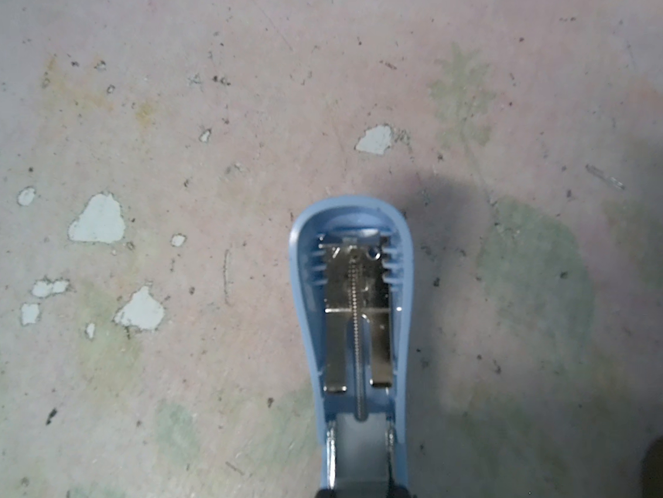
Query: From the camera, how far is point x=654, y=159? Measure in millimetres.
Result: 116 millimetres
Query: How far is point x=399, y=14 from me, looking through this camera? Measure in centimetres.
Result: 14.3 centimetres
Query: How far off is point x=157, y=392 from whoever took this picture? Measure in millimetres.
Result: 129 millimetres
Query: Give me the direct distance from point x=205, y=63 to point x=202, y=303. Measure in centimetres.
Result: 8.2 centimetres
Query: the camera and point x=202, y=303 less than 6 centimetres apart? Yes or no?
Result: no
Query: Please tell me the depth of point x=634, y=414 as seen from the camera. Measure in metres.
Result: 0.102 metres
